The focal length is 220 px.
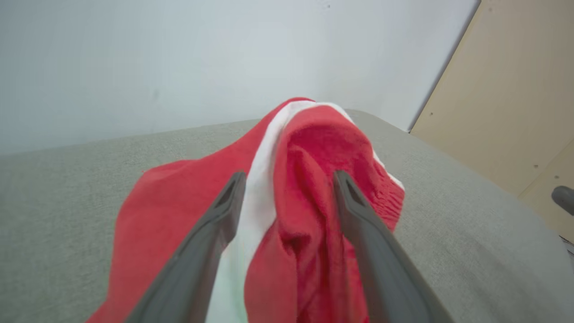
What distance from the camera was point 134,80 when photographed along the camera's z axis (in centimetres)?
37.3

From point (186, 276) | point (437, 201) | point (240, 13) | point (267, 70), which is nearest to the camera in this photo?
point (186, 276)

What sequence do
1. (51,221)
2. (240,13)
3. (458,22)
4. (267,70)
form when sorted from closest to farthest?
(51,221)
(240,13)
(267,70)
(458,22)

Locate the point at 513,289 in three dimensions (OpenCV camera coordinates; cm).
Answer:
(25.2, 13.1, 22.6)

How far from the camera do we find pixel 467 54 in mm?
792

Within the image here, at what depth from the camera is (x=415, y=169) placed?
0.39 meters

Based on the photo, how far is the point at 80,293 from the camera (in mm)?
124

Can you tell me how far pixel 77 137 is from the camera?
363 millimetres

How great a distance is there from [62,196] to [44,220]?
0.03 metres

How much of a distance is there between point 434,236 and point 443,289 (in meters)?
0.07

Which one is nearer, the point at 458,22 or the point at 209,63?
the point at 209,63

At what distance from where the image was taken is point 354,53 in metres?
0.64

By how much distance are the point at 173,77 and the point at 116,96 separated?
10.2 centimetres

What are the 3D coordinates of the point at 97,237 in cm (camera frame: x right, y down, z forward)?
(-13.8, 4.8, 15.4)

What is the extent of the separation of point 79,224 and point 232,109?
40.3 cm

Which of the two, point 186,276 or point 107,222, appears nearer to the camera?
point 186,276

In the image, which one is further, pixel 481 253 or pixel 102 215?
pixel 481 253

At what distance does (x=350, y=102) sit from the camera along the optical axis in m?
0.75

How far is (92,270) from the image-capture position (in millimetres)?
135

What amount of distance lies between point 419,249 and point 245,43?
47.3 cm

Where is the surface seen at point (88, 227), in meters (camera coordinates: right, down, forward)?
(-0.149, 0.042, 0.158)

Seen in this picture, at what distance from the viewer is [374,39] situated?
0.66 meters

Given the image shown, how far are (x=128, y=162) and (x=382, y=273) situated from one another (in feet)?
0.86
